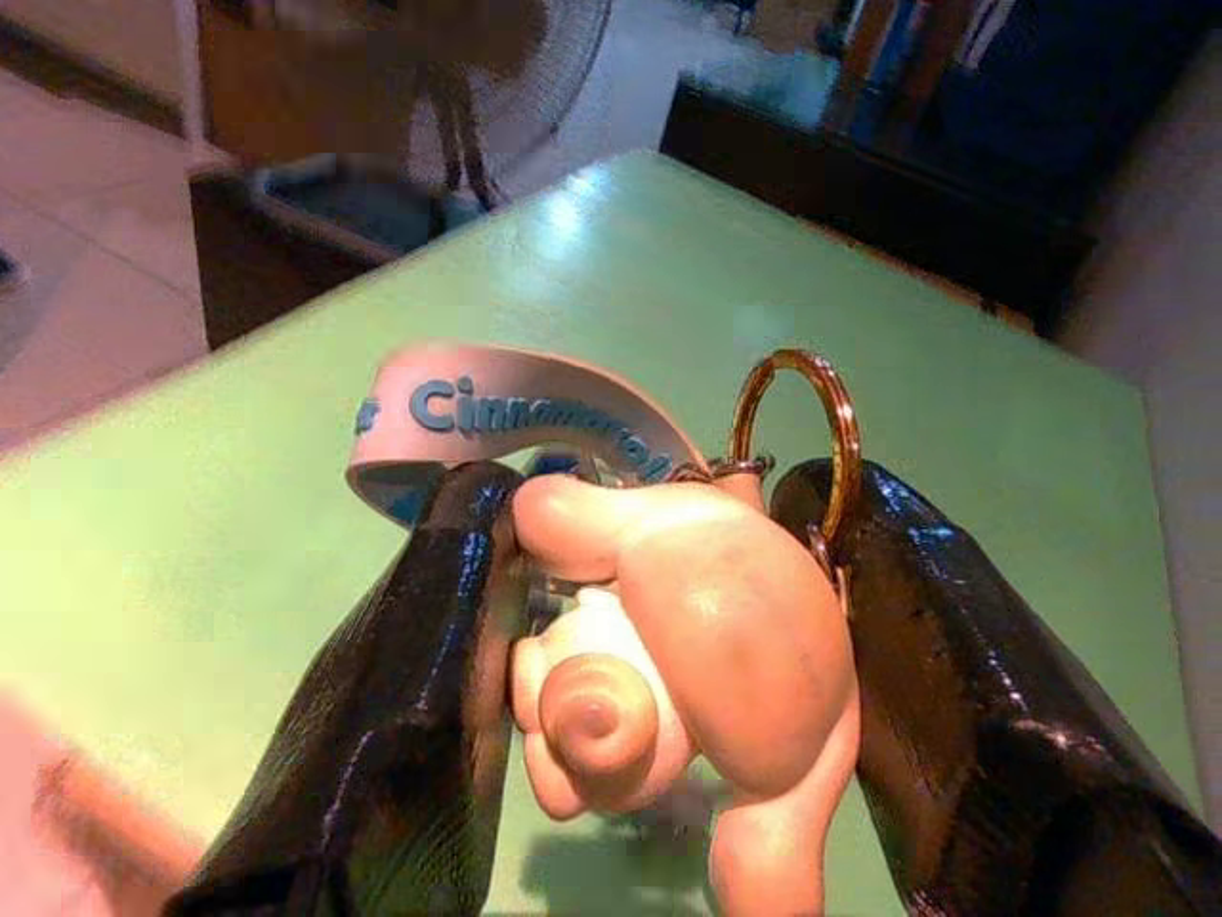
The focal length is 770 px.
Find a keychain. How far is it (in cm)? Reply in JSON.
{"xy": [701, 644], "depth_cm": 7.0}
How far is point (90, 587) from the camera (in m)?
0.262
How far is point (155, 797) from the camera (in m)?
0.223
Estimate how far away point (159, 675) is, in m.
0.247
